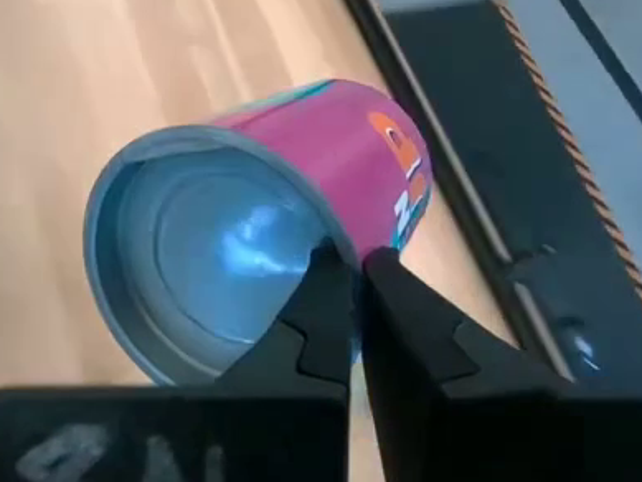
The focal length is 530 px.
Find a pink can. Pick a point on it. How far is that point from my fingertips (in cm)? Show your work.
Where the fingertips would meet: at (347, 272), depth ≈ 10.9 cm
Pink can: at (218, 200), depth ≈ 11.6 cm
Forward = object depth − fingertip depth = 11.6 − 10.9 = 0.7 cm
Right of the fingertips ≈ -2.7 cm
Down from the fingertips ≈ -1.4 cm
Total distance = √(forward² + right² + down²) = √(0.7² + (-2.7)² + (-1.4)²) = 3.1 cm
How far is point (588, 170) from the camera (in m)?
1.583
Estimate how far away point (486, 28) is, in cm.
170.2
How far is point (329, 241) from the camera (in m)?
0.103
